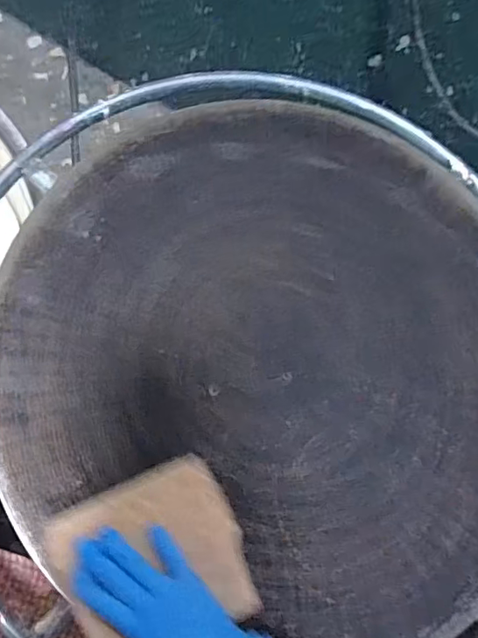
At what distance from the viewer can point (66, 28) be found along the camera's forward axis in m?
1.154

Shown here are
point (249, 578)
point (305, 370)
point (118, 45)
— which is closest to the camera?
point (249, 578)

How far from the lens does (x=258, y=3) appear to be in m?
0.992

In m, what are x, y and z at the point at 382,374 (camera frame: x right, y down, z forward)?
(0.137, 0.064, 0.560)

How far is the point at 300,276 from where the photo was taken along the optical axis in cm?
56.9

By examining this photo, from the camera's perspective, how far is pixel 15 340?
1.501ft

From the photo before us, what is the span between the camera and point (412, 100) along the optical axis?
1008mm

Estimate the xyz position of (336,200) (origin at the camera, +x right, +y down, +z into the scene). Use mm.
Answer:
(92, -112, 605)

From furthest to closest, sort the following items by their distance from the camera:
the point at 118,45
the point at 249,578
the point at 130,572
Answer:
the point at 118,45, the point at 249,578, the point at 130,572

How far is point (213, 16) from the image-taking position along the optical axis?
1045 millimetres

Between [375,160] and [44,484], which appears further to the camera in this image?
[375,160]

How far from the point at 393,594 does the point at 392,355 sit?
0.235 metres

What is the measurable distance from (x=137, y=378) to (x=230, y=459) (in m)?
0.118

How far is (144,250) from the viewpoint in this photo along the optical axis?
52.3 centimetres

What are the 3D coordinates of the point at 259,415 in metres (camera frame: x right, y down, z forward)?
(0.016, 0.099, 0.506)

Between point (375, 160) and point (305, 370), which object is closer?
point (305, 370)

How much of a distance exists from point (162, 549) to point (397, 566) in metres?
0.233

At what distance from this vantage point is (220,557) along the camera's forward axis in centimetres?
44.5

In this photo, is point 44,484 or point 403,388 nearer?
point 44,484

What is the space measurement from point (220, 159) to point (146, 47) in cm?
70.9

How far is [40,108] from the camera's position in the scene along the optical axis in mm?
1176

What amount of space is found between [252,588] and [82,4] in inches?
44.24

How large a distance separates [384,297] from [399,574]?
0.276 meters
